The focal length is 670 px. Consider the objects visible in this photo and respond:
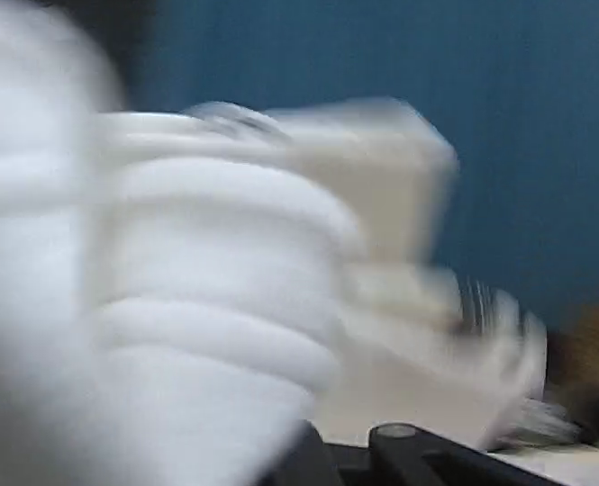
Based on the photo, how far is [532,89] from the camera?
1.83 meters

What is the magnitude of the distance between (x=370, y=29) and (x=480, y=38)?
0.33 m

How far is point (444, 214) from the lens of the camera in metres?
1.82

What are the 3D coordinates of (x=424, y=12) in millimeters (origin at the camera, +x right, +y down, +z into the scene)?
(364, -625, 1756)

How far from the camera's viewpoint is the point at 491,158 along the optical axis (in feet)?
6.00

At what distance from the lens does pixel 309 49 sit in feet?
5.60

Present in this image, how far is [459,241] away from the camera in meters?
1.84

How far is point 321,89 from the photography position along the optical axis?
1726mm

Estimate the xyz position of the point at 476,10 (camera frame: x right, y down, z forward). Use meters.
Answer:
(0.521, -0.644, 1.780)

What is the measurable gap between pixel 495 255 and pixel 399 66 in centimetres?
58.7

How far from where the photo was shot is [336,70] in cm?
172.7

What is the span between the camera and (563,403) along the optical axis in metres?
1.59
